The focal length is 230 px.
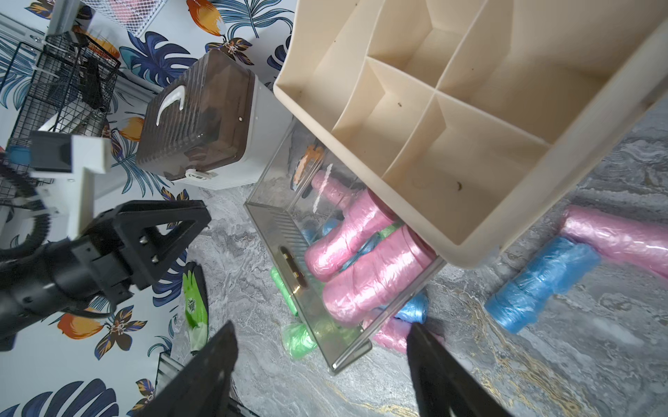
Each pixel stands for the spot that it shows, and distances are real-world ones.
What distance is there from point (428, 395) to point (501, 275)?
0.287 meters

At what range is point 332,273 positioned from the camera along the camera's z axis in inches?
9.11

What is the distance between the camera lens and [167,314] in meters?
0.745

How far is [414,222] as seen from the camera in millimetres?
121

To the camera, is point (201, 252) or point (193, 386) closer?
point (193, 386)

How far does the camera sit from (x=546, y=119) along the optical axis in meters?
0.115

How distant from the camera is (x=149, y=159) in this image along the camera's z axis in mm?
507

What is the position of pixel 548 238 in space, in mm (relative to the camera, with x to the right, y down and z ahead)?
(267, 38, 277)

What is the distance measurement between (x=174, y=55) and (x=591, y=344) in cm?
92.5

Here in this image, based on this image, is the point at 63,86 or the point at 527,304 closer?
the point at 527,304

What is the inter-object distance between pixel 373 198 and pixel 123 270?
0.240 meters

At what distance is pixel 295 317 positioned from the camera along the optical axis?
1.512 ft

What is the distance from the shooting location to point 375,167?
0.164 metres

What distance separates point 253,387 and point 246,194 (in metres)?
0.412

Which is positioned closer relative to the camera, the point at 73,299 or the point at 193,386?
the point at 193,386

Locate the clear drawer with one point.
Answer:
[279,223]

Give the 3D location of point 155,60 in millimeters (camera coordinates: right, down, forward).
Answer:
(-459, -367, 637)

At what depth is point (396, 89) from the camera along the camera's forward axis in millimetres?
153
